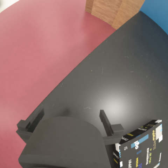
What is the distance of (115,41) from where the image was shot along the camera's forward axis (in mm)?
321

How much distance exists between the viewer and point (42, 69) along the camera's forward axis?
1.096m

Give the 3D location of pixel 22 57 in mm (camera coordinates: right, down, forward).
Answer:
(-934, -403, 1107)

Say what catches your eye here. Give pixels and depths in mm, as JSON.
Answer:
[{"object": "box", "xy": [140, 147], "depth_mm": 180}]

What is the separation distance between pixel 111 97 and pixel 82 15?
76.41 inches

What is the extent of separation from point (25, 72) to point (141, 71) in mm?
1287

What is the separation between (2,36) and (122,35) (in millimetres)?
2285

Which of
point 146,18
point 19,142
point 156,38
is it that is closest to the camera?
point 156,38

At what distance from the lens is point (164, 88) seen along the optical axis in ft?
0.974

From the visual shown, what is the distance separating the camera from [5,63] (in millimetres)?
1047

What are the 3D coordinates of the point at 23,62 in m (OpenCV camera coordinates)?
(-0.880, -0.315, 1.090)

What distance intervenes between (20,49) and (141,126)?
1692 mm

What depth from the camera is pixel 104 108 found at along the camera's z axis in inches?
9.68

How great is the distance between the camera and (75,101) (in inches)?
9.53

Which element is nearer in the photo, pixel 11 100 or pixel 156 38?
pixel 156 38

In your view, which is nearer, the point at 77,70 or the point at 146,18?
the point at 77,70

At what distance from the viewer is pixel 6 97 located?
0.925m

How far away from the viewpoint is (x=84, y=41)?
129.0cm
